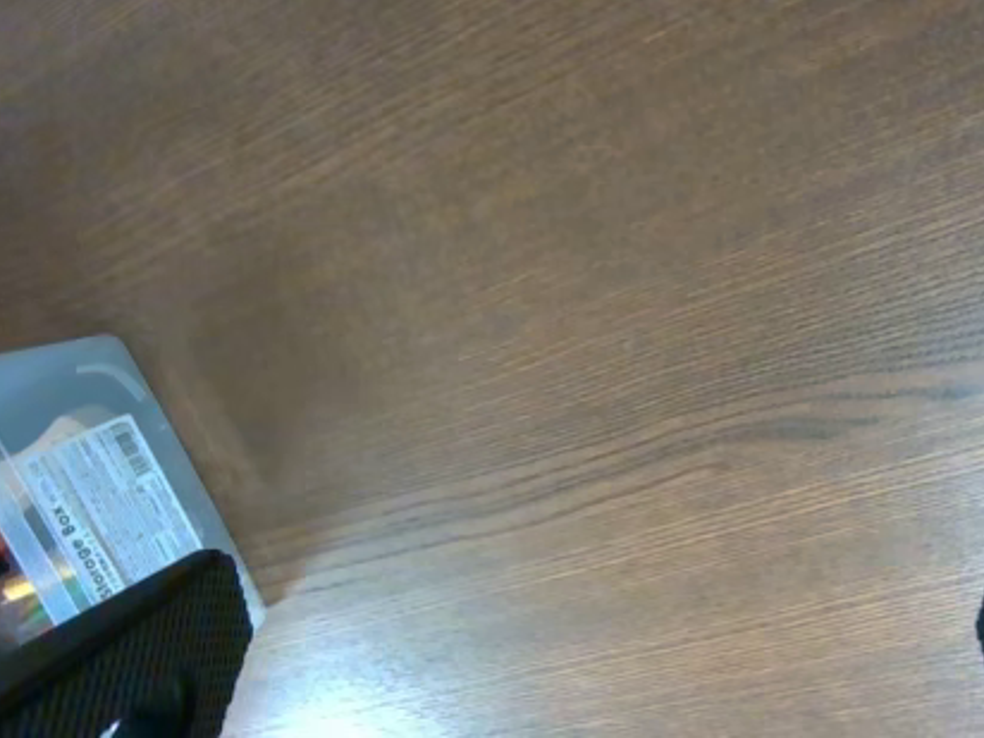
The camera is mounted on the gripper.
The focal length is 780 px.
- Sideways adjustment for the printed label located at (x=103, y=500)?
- left 0.210 meters
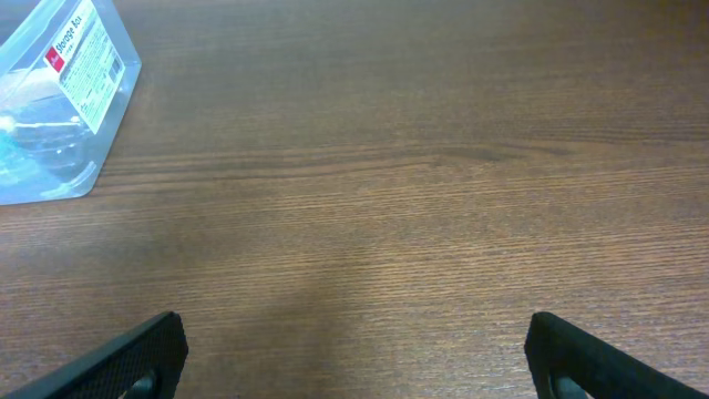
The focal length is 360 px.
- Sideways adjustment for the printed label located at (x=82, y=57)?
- left 0.181 meters
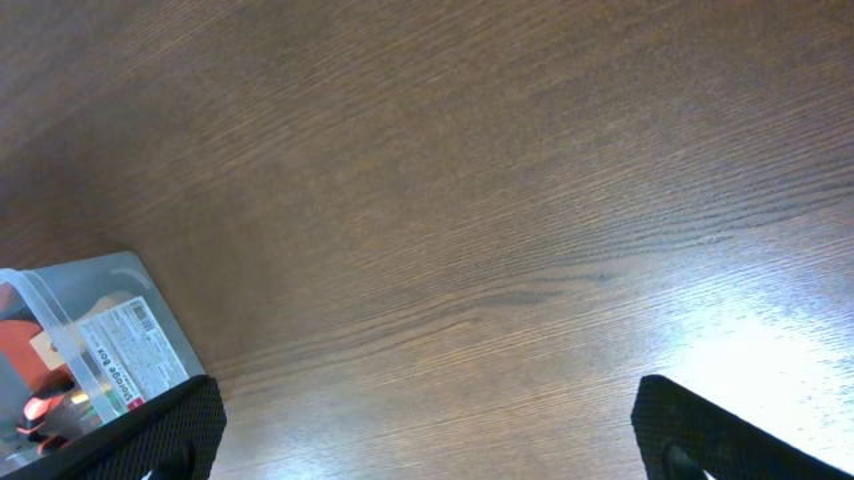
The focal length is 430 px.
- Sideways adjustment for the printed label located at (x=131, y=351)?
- left 0.217 meters
